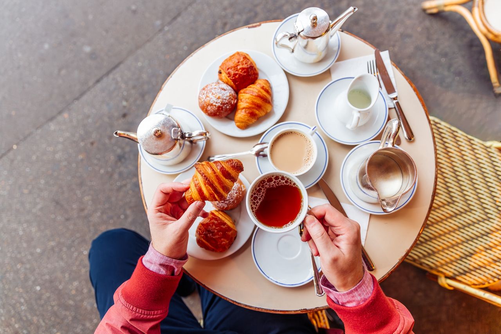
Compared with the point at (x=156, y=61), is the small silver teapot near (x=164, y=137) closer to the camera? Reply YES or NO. YES
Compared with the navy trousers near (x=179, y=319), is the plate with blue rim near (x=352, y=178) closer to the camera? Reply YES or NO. YES
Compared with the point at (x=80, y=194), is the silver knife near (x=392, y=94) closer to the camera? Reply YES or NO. YES
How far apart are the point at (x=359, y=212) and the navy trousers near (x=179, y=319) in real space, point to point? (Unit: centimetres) About 50.4 centimetres
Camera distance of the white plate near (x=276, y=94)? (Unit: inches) About 33.0 inches
